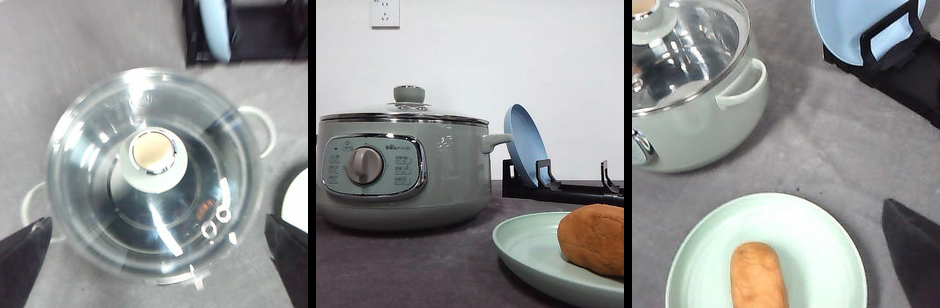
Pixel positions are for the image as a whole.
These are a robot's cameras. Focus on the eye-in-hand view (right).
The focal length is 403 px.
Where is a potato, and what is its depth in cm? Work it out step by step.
Position in the image: (760, 286)
Edge pixels: (731, 289), (785, 285)
Span in the image = √((785 − 731)² + (289 − 285)²) = 54 px
Actual span ≈ 5.0 cm
Depth = focal length × actual span / span in the image = 403 × 5.0 / 54 = 37.3 cm
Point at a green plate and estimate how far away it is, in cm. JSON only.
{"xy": [705, 278], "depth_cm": 43.6}
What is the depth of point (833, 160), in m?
0.505
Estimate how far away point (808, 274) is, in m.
0.418
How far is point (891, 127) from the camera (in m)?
0.516
